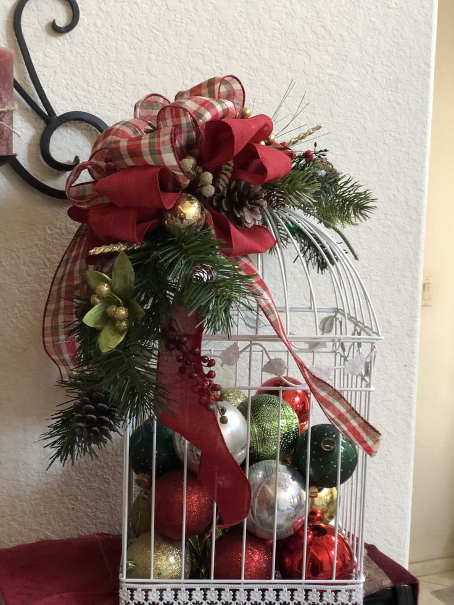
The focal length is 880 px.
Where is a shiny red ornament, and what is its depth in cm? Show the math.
Location: (316, 552)
Edge pixels: (276, 553), (351, 552)
Size in pixels = sqrt((351 - 276)**2 + (553 - 552)**2) = 75 px
Actual size ~ 7.7 cm
Depth = focal length * actual size / size in pixels = 880 * 7.7 / 75 = 90.3 cm
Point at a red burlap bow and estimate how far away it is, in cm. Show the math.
Location: (138, 208)
Edge pixels: (147, 97), (246, 514)
Size in pixels = sqrt((246 - 147)**2 + (514 - 97)**2) = 429 px
Actual size ~ 40.3 cm
Depth = focal length * actual size / size in pixels = 880 * 40.3 / 429 = 82.7 cm
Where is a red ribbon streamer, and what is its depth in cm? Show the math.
Location: (203, 431)
Edge pixels: (174, 305), (235, 523)
Size in pixels = sqrt((235 - 174)**2 + (523 - 305)**2) = 226 px
Actual size ~ 21.5 cm
Depth = focal length * actual size / size in pixels = 880 * 21.5 / 226 = 83.7 cm
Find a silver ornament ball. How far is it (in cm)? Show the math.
Location: (284, 500)
Edge pixels: (274, 460), (277, 539)
Size in pixels = sqrt((277 - 274)**2 + (539 - 460)**2) = 79 px
Actual size ~ 7.9 cm
Depth = focal length * actual size / size in pixels = 880 * 7.9 / 79 = 88.0 cm
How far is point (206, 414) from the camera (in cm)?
83.5
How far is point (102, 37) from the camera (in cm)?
104.5
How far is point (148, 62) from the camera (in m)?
1.066
